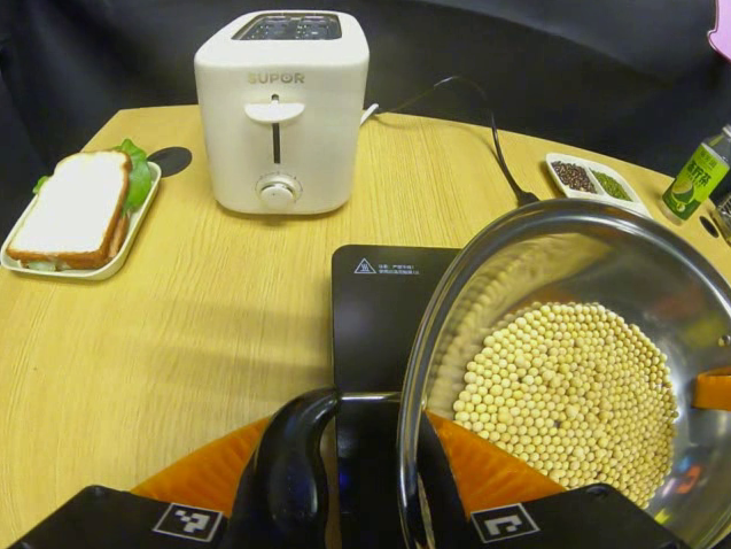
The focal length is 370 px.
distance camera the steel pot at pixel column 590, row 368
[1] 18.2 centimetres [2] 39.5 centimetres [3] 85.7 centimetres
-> 1
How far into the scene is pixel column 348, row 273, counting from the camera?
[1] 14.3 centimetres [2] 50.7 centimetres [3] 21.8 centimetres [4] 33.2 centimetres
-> 3
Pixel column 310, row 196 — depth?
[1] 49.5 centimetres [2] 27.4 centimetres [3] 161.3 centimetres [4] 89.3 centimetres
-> 2
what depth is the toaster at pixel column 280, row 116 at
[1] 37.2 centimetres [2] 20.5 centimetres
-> 2
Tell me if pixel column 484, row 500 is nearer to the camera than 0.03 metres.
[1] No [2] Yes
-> 1
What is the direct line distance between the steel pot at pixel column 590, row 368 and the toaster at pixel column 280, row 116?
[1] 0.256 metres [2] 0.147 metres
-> 1
